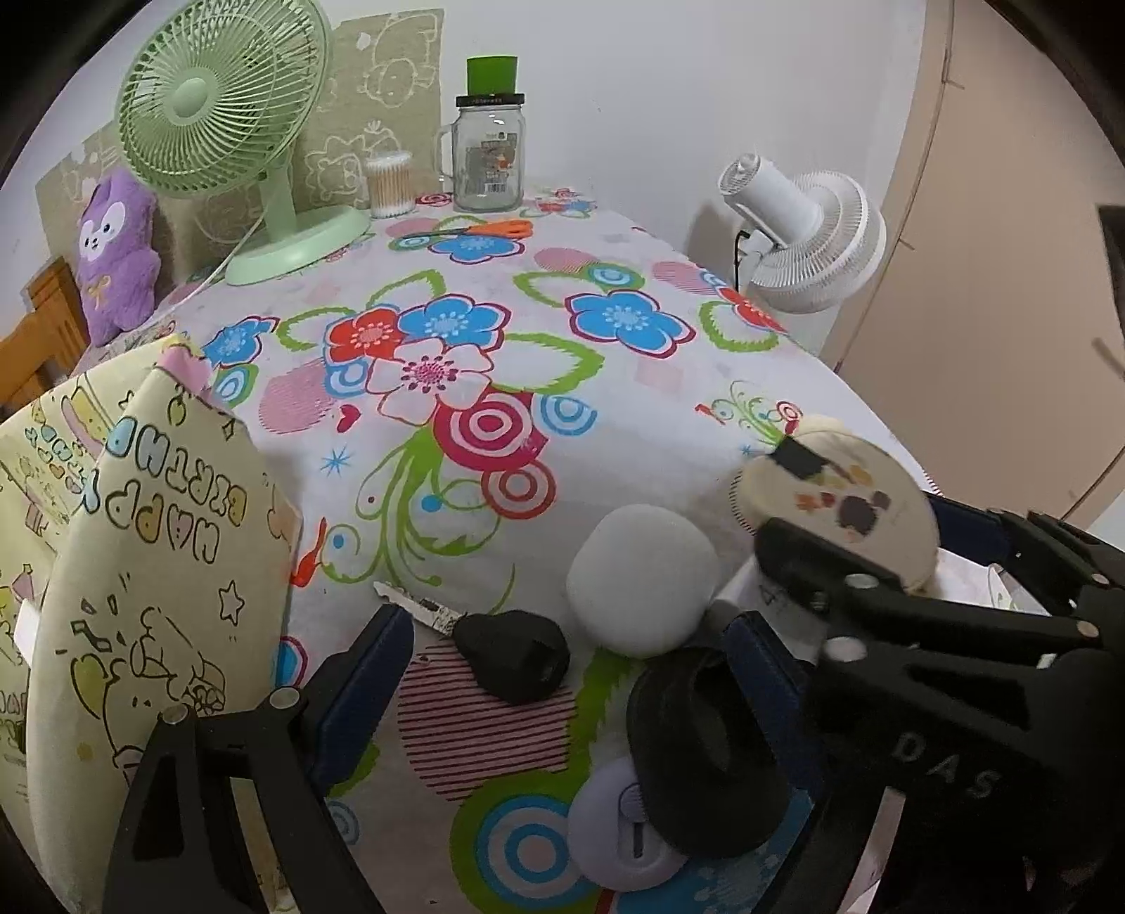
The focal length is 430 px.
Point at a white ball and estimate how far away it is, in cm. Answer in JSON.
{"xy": [642, 578], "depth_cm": 13.4}
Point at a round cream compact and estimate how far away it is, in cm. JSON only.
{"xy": [826, 480], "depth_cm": 13.0}
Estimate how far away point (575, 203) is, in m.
0.427
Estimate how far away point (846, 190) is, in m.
0.450
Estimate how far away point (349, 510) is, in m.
0.163
